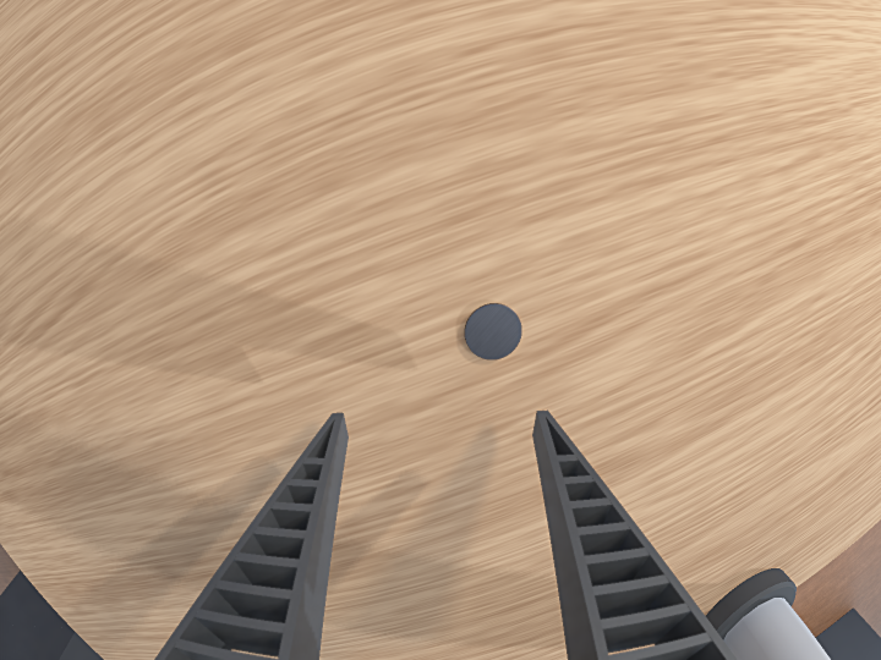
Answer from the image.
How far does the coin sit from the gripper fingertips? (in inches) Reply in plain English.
Measured from the fingertips, the coin is 1.7in away.
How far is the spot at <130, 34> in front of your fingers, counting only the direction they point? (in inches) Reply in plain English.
Along where the gripper points, the separation between its tips and the spot at <130, 34> is 2.4in.
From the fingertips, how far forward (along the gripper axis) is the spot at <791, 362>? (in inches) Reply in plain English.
The approach depth from the fingertips to the spot at <791, 362> is about 1.5in.
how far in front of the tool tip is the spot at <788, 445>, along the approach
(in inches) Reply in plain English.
Along the gripper's pointing direction, the spot at <788, 445> lies ahead of the fingertips by 0.9in.
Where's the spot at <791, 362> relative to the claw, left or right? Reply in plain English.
With respect to the fingers, the spot at <791, 362> is located on the right.
